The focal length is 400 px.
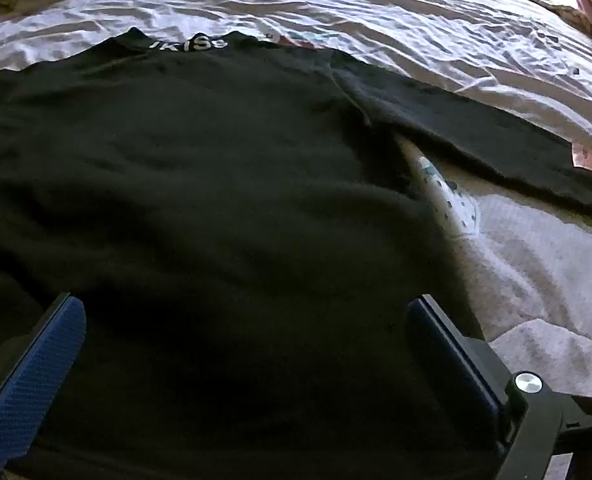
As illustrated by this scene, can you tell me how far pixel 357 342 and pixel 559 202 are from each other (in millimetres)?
227

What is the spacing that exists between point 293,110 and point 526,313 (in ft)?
0.816

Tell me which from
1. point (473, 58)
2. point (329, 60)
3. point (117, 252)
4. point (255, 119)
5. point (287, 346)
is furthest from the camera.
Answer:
point (473, 58)

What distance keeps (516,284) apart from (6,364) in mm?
255

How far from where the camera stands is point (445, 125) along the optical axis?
0.336m

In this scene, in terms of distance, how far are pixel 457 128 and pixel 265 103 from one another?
17.9 cm

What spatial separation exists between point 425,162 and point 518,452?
251 millimetres

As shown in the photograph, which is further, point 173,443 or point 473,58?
point 473,58

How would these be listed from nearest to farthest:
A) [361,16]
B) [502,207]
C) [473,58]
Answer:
[502,207], [473,58], [361,16]

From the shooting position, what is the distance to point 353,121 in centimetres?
32.6

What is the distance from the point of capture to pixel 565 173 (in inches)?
11.99

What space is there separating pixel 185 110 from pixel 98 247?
16.7 cm

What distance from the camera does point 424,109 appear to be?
0.358m

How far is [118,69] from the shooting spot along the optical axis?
0.369 metres

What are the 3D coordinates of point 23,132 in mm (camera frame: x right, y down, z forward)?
(-250, -94, 292)

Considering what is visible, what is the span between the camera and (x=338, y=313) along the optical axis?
0.201 meters

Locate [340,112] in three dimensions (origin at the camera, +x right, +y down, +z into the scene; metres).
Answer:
(0.040, -0.111, 0.332)

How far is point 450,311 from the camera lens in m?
0.205

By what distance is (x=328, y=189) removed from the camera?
0.268m

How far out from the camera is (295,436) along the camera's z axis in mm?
159

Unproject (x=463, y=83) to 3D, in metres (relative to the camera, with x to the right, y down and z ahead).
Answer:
(0.198, -0.172, 0.401)

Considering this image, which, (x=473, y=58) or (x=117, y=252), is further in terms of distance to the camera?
(x=473, y=58)

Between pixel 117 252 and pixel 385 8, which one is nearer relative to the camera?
pixel 117 252
